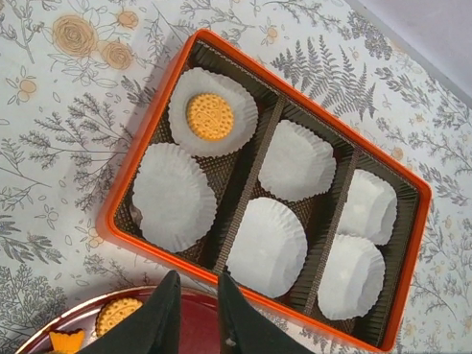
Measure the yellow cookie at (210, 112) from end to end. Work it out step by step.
Actual span ≈ 4.7 cm
Edge pixels: (210, 93), (210, 140)
Span in pixels = 140 − 93 = 47 px
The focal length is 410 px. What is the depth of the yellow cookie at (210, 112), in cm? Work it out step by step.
Depth = focal length × actual span ÷ span in pixels = 410 × 4.7 ÷ 47 = 41.0 cm
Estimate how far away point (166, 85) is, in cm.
35.3
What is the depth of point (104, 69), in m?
0.381
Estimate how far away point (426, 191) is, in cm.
46.7
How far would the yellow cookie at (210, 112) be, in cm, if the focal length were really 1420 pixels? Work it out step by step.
Depth = focal length × actual span ÷ span in pixels = 1420 × 4.7 ÷ 47 = 142.0 cm
